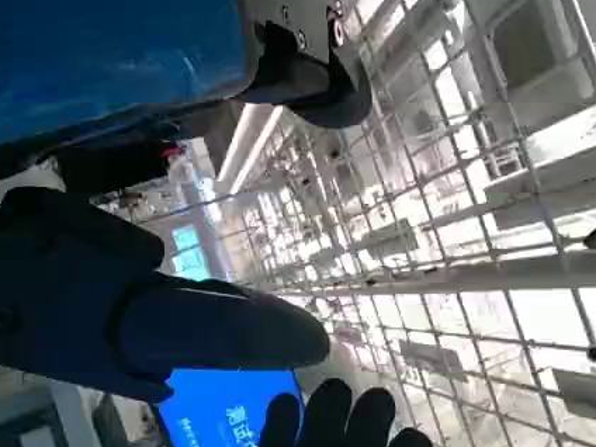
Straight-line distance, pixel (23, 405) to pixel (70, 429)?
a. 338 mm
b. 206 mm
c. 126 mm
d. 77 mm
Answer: c
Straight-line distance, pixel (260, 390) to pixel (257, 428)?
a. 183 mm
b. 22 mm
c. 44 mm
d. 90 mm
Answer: d
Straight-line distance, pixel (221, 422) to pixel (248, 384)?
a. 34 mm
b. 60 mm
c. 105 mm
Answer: c
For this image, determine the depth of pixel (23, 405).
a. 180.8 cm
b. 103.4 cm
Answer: b
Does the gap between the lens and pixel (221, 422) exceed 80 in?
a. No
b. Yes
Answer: a
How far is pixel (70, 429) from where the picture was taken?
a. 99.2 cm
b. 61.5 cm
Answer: a
